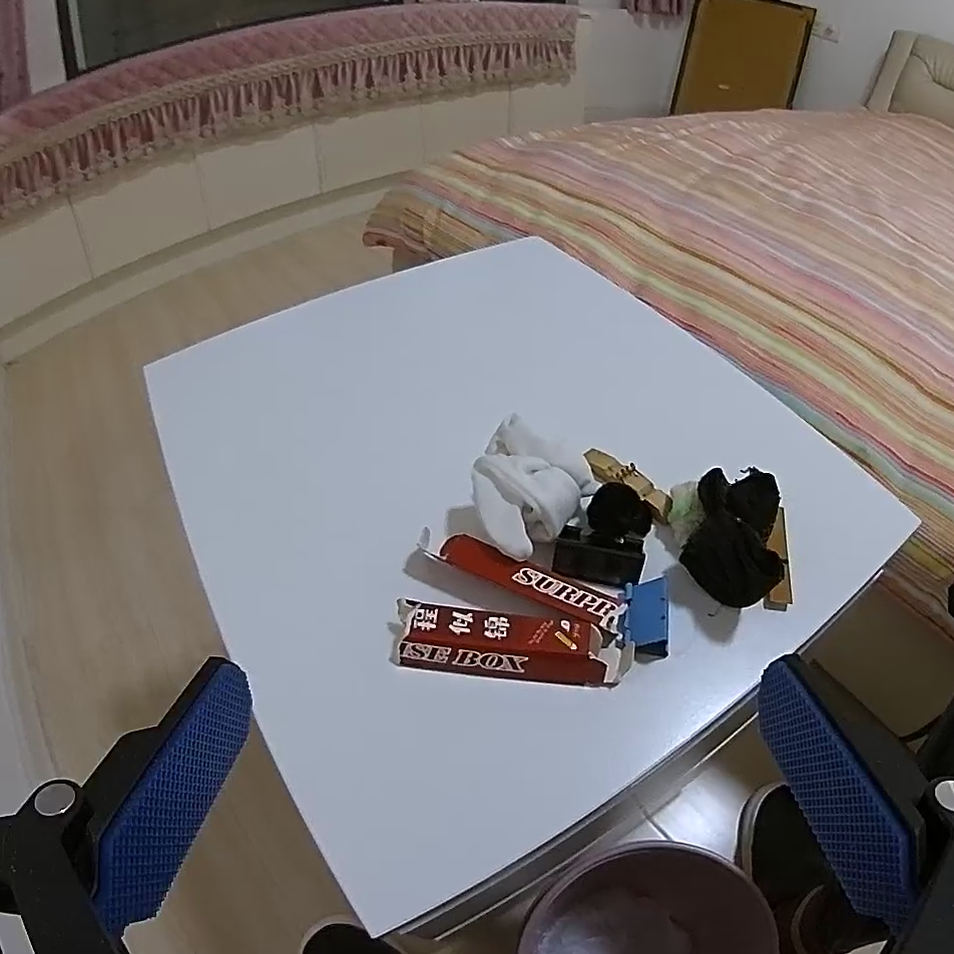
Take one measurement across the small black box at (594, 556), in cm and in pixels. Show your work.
Actual size: about 4.1 cm
Edges: (554, 548), (643, 566)
Size in the image = sqrt((643 - 554)^2 + (566 - 548)^2) = 91 px
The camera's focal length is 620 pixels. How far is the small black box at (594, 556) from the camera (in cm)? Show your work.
Distance = focal length * actual size / size in the image = 620 * 4.1 / 91 = 27.9 cm
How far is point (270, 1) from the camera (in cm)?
156.5
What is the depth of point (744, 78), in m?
2.181
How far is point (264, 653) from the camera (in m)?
0.247
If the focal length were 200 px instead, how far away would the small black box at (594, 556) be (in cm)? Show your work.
Distance = focal length * actual size / size in the image = 200 * 4.1 / 91 = 9.0 cm
